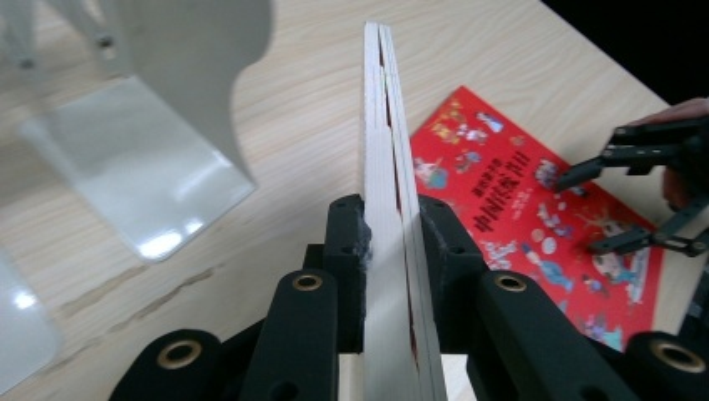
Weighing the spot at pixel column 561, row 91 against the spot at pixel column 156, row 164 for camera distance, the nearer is the spot at pixel column 156, row 164.
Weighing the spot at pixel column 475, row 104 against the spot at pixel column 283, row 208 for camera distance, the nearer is the spot at pixel column 283, row 208.
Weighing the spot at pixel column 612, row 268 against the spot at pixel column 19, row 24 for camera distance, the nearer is the spot at pixel column 19, row 24.
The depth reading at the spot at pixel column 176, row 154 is 26 cm.
